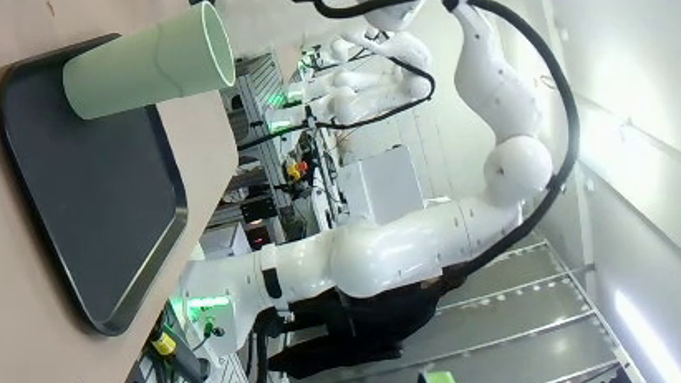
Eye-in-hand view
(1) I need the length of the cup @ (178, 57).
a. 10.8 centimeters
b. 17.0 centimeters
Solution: b
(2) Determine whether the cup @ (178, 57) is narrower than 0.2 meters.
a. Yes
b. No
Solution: a
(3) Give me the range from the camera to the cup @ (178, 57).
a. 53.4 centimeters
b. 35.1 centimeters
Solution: a
